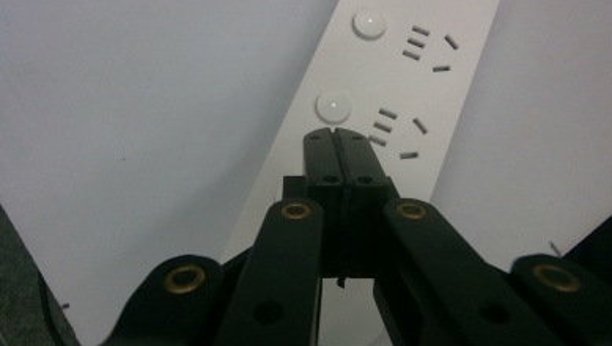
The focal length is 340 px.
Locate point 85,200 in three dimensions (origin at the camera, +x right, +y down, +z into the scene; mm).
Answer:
(-107, 13, 165)

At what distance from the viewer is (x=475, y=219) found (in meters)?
0.17

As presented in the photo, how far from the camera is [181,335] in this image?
0.05 metres

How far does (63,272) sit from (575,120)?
26.6 cm

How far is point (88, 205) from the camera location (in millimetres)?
165

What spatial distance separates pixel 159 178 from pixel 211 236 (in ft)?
0.13

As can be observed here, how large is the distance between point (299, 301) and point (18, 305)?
171 millimetres

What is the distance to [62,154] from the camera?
0.557ft

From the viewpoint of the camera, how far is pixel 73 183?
0.17 metres

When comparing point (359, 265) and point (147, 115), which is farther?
point (147, 115)

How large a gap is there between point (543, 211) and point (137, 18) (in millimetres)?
235

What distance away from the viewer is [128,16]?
18.5cm

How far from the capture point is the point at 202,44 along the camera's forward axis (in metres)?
0.18

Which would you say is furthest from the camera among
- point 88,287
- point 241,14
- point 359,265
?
point 241,14

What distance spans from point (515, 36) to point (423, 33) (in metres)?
0.07

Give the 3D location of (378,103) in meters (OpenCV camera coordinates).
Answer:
(0.031, -0.030, 0.144)

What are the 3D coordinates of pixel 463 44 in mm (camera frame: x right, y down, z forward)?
(70, -57, 150)

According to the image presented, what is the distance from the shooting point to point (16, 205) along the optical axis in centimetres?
16.4

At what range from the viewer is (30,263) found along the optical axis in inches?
6.30

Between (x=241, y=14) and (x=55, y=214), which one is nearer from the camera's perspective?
(x=55, y=214)

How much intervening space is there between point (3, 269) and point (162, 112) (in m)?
0.10

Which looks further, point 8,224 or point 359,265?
point 8,224

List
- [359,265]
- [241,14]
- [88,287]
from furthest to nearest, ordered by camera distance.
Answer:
1. [241,14]
2. [88,287]
3. [359,265]
